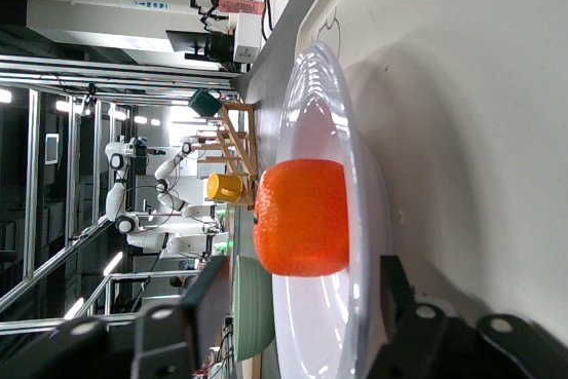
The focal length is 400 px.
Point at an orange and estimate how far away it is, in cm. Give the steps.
Position in the image: (302, 220)
Endpoints: (301, 159), (301, 275)
Span in the image = 275 - 159 = 116 px
Real span ≈ 6.3 cm
Distance from the camera = focal length × real span / span in the image = 400 × 6.3 / 116 = 21.7 cm
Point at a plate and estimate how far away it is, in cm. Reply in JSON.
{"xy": [327, 316], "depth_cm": 25.4}
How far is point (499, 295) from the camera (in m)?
0.118
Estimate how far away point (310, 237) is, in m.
0.203
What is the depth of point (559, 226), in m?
0.098
